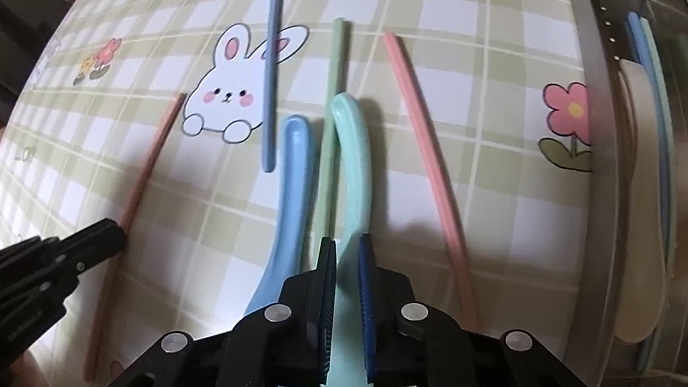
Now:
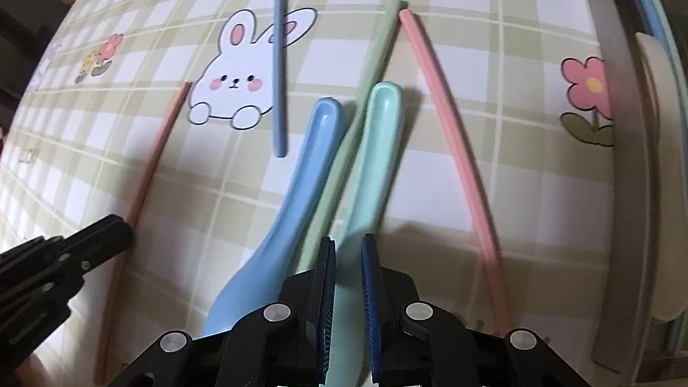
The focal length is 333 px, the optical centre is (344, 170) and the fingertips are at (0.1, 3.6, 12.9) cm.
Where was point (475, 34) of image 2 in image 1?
[461, 58]
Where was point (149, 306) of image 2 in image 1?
[141, 308]
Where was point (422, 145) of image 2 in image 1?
[402, 166]
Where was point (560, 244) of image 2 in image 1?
[531, 264]
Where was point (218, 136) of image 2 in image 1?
[210, 148]
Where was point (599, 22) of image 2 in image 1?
[584, 47]
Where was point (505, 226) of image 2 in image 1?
[478, 247]
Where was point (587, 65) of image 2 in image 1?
[569, 90]
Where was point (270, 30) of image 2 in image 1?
[263, 46]
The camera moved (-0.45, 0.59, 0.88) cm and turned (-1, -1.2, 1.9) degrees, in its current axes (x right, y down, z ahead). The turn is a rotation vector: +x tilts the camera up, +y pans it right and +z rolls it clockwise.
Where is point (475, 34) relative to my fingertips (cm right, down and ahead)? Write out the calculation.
Match in image 1: (461, 58)
Lens distortion: too large to triangulate
Estimated depth ≈ 16.1 cm
Right of the camera ≈ 7.1 cm
Down from the camera ≈ -7.4 cm
Offset = (right, down, depth) − fingertips = (7.1, -7.4, 16.1) − (0.1, 3.6, 12.9) = (7.0, -11.0, 3.2) cm
Between the fingers? no
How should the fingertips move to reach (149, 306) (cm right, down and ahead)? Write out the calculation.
Match in image 1: (141, 308)
Lens distortion: too large to triangulate
Estimated depth ≈ 16.1 cm
Right of the camera ≈ -11.6 cm
Down from the camera ≈ 8.1 cm
Offset = (right, down, depth) − fingertips = (-11.6, 8.1, 16.1) − (0.1, 3.6, 12.9) = (-11.7, 4.5, 3.2) cm
Between the fingers? no
